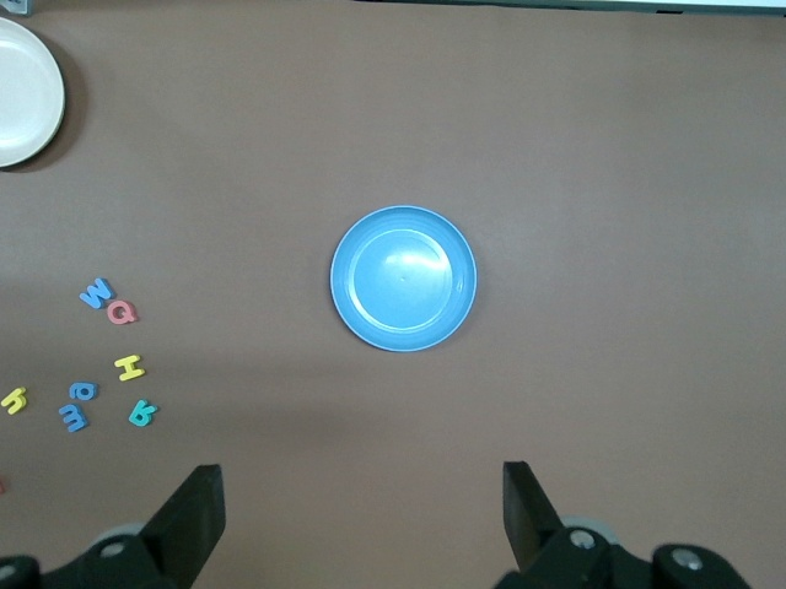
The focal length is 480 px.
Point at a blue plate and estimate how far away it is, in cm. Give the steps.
Position in the image: (402, 273)
Endpoints: (330, 279), (475, 279)
Apparent span = 475 - 330 = 145 px
Physical span ≈ 19.7 cm
Depth = focal length × physical span / apparent span = 480 × 19.7 / 145 = 65.2 cm
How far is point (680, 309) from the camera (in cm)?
67.2
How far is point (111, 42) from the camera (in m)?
0.655
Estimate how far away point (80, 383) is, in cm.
65.7
